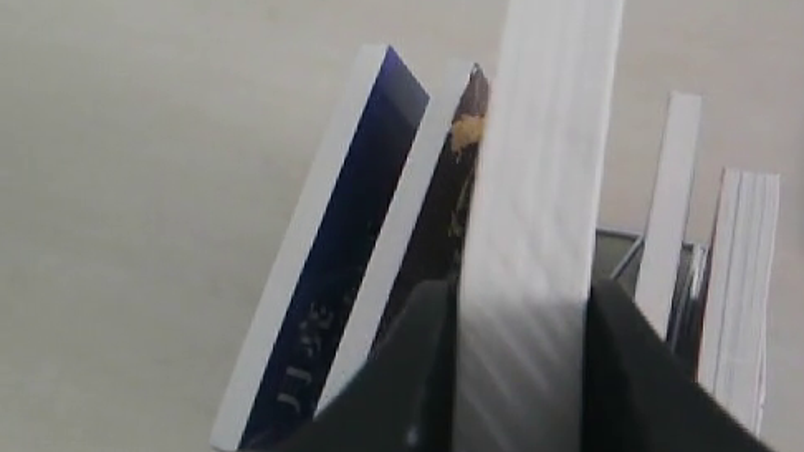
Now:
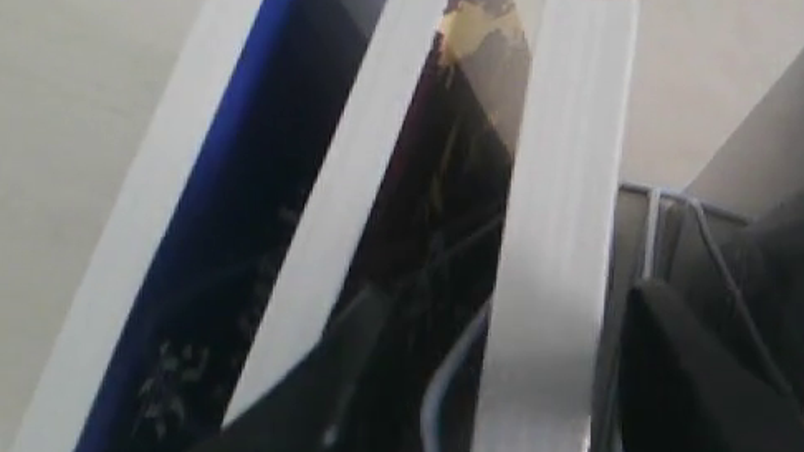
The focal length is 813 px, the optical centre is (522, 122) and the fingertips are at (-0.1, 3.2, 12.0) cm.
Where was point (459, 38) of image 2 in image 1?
[463, 135]
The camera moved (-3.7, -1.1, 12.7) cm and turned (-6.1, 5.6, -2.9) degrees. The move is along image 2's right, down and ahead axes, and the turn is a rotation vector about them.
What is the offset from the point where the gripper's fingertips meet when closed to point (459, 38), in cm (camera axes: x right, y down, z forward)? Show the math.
In image 1: (463, 135)
Lens distortion: small
With the camera's turn undone = (463, 135) rotated by (6.1, -5.6, 2.9) degrees = (383, 43)
Shift in x = 383 - 459 = -76 px
Pixels from centre = 383 - 522 = -139 px
Depth = (focal length * move right - pixels from centre * move ahead) / shift = (813 * (-3.7) - (-139) * 12.7) / (-76) = (-3008.1 - (-1765.3)) / (-76) = -1242.8 / (-76) = 16.4 cm
Right of the camera = (x - centre x) * depth / focal length = (459 - 522) * 16.4 / 813 = -1.3 cm
Down from the camera = (y - centre y) * depth / focal length = (38 - 122) * 16.4 / 813 = -1.7 cm
Offset = (right, down, depth) - fingertips = (-1.3, -1.7, 16.4) - (-0.1, 3.2, 12.0) = (-1.2, -4.9, 4.4) cm
Between the fingers? no
